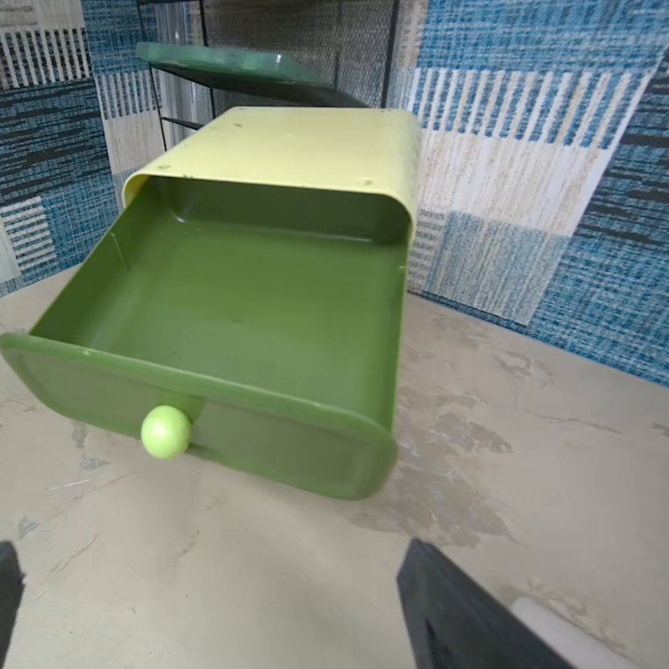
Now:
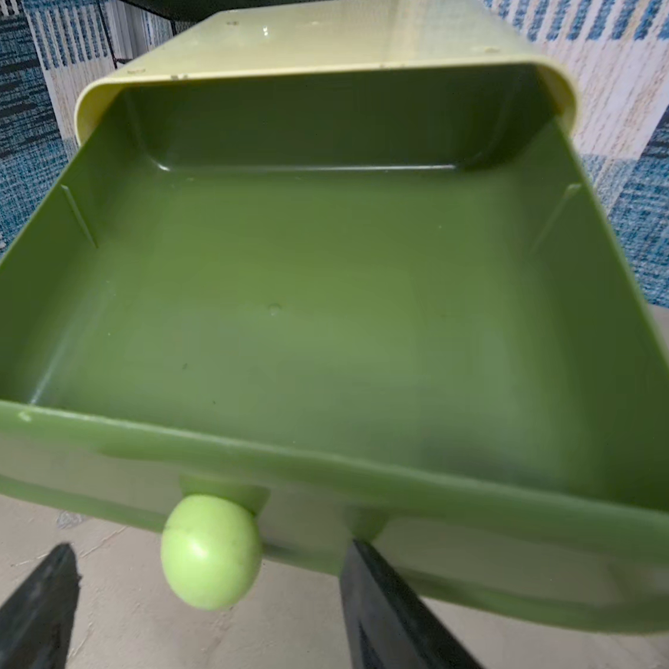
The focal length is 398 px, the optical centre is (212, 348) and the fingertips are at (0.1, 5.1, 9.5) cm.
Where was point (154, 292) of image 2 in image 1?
[158, 308]
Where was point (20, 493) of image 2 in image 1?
[69, 413]
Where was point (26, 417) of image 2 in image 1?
[87, 353]
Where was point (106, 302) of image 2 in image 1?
[127, 311]
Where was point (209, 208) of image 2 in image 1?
[202, 256]
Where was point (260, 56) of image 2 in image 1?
[241, 164]
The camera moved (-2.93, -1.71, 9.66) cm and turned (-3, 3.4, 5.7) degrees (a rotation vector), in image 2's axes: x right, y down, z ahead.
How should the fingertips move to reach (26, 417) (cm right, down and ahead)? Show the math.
In image 1: (87, 353)
Lens distortion: small
Without the rotation = (87, 353) rotated by (3, -3.4, -5.7) degrees = (61, 346)
Shift in y = 346 − 417 = -71 px
Pixels from centre = 346 − 348 = -2 px
Depth = (focal length × move down − pixels from centre × move ahead) / shift = (398 × (-1.71) − (-2) × 9.66) / (-71) = (-680.58 − (-19.32)) / (-71) = -661.26 / (-71) = 9.3 cm
Right of the camera = (x − centre x) × depth / focal length = (26 − 212) × 9.3 / 398 = -4.3 cm
Down from the camera = (y − centre y) × depth / focal length = (417 − 348) × 9.3 / 398 = 1.6 cm
From the fingertips = (right, down, depth) − fingertips = (-4.3, 1.6, 9.3) − (0.1, 5.1, 9.5) = (-4.4, -3.5, -0.2) cm
If I closed now, would that point be between the fingertips? no
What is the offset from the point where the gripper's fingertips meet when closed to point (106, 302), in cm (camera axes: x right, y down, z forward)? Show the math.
In image 1: (127, 311)
Lens distortion: small
Without the rotation = (127, 311) rotated by (3, -3.4, -5.7) degrees = (97, 299)
Shift in x = 97 − 106 = -9 px, too small to triangulate
Estimated depth ≈ 18.0 cm
Right of the camera ≈ -4.8 cm
Down from the camera ≈ -1.9 cm
From the fingertips = (right, down, depth) − fingertips = (-4.8, -1.9, 18.0) − (0.1, 5.1, 9.5) = (-4.9, -7.0, 8.5) cm
If I closed now, would that point be between the fingertips? no
